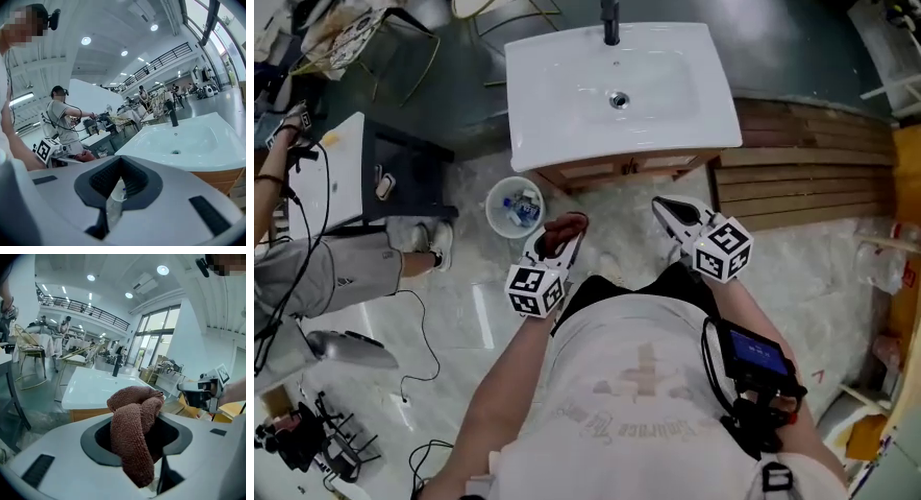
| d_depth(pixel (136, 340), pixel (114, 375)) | 4.03 m. |
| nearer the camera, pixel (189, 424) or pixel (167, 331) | Pixel (189, 424). |
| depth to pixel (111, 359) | 4.13 m. |
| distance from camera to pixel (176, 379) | 1.89 m. |
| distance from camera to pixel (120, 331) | 5.56 m. |
